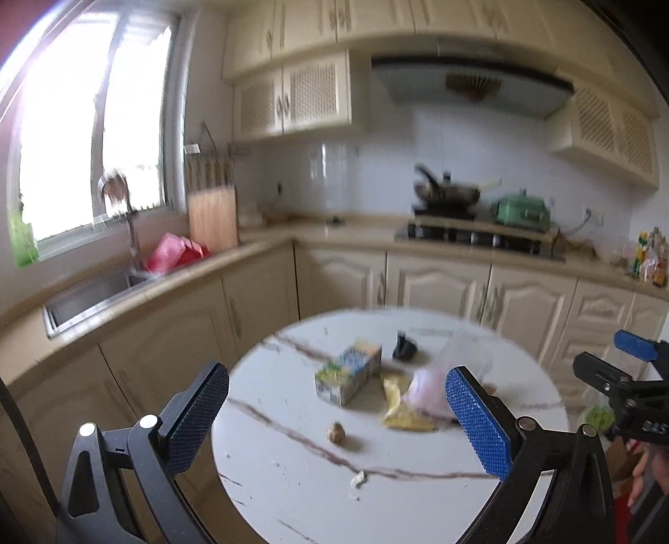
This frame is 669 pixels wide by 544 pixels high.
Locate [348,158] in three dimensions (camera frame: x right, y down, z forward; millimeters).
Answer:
(112, -802, 1579)

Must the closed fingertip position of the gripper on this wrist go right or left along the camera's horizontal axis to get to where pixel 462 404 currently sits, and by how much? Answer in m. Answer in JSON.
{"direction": "right", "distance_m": 0.054}

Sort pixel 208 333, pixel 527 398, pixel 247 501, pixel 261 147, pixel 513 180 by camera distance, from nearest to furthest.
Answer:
pixel 247 501 < pixel 527 398 < pixel 208 333 < pixel 513 180 < pixel 261 147

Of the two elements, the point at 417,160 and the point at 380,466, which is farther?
the point at 417,160

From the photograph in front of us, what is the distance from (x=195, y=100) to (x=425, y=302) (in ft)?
5.248

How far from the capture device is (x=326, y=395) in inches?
14.98

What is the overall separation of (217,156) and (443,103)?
4.536ft

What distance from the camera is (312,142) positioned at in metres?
1.631

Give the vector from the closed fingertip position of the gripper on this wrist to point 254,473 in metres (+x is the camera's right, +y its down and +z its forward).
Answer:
(-0.094, 0.197, 0.123)

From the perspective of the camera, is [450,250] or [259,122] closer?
[450,250]

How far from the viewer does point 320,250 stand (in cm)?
122.7

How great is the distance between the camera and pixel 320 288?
1.299m

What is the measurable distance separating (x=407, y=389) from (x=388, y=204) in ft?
4.589

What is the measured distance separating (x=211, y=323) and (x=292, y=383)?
1.609 feet

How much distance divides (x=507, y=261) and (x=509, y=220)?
0.635 feet

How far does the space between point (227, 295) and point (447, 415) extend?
74.6 cm

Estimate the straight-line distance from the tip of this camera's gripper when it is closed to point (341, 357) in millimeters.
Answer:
306

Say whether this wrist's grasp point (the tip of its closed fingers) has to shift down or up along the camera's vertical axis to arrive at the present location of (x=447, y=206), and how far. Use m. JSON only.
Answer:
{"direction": "up", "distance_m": 0.385}

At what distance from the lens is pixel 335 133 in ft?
4.799

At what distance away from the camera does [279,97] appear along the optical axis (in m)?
1.295

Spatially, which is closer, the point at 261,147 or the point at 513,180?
the point at 513,180

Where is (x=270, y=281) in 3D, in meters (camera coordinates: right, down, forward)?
(-0.247, -0.009, 1.067)

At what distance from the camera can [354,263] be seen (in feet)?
3.875

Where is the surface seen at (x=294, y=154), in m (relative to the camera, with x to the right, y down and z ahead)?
(-0.256, -0.909, 1.705)

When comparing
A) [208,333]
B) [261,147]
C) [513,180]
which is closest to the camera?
[208,333]

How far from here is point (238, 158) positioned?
1.477 m

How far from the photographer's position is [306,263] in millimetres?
1283
